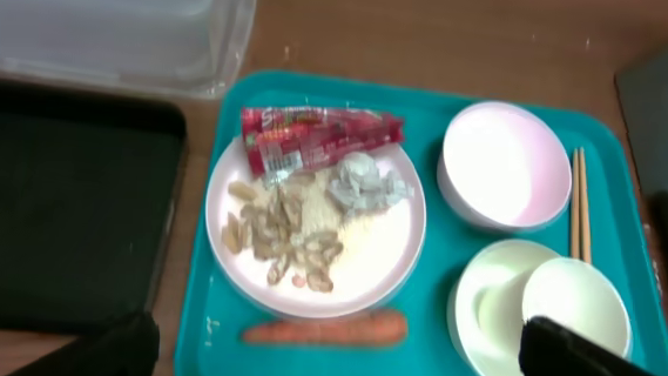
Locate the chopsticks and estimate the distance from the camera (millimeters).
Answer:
[580, 206], 374 millimeters

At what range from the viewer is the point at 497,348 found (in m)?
0.293

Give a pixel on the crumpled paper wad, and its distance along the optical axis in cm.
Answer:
(366, 185), 31.4 cm

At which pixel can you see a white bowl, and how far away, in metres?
(487,306), 0.299 metres

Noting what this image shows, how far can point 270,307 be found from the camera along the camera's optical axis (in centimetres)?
28.9

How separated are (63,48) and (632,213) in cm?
56.3

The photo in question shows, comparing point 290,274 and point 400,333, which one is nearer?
point 400,333

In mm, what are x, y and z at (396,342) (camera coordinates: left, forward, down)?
(-48, 292, 120)

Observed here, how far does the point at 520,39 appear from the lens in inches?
17.85

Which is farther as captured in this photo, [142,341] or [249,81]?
[249,81]

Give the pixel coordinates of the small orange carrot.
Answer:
(321, 328)

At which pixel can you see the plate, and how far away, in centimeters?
(389, 252), 33.2 centimeters

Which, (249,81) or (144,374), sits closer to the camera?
(144,374)

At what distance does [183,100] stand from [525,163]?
0.338 metres

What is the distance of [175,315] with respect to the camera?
299mm

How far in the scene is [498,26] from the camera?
45.7 centimetres

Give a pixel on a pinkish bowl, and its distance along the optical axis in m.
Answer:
[504,168], 0.379 m

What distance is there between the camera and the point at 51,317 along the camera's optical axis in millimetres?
285

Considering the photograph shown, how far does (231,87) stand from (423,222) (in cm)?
21.3

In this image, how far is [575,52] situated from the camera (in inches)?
18.03

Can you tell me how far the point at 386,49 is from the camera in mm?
422

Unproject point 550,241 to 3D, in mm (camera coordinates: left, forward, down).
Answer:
(-207, 359, 51)

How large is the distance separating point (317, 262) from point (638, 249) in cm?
30.7
